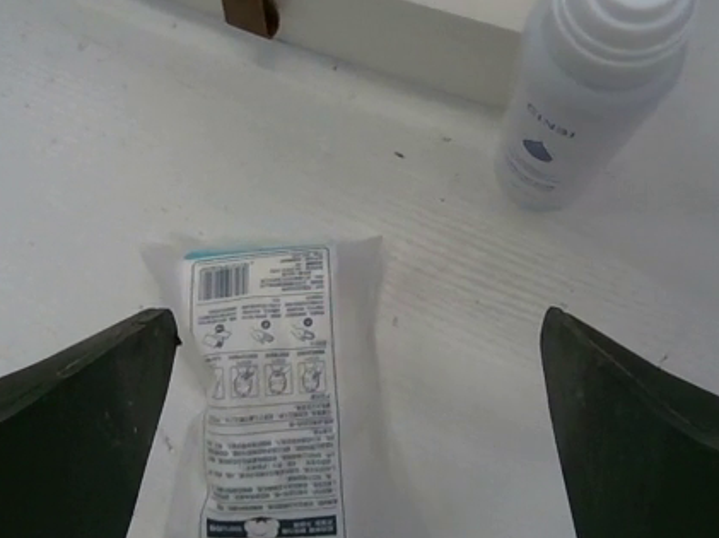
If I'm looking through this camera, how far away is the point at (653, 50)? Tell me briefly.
Approximately 14.7cm.
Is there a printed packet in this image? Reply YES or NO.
YES
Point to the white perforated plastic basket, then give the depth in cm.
The camera can't see the white perforated plastic basket from here.
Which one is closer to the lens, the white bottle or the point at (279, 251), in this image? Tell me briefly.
The white bottle is closer.
